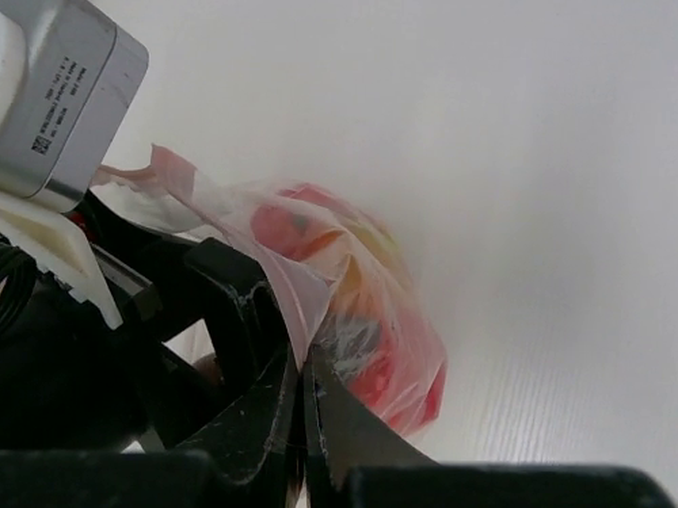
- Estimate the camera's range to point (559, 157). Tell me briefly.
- The distance from the camera to point (559, 157) is 41.6 cm.
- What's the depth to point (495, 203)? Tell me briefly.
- Relative to the camera, point (495, 203) sits at a depth of 41.4 cm.
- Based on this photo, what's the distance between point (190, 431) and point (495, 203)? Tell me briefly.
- Point (190, 431) and point (495, 203) are 32.1 cm apart.
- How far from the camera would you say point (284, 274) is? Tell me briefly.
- The distance from the camera to point (284, 274) is 13.8 cm.
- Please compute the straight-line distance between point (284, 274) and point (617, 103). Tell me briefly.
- From point (284, 274) to point (617, 103) it is 38.2 cm.
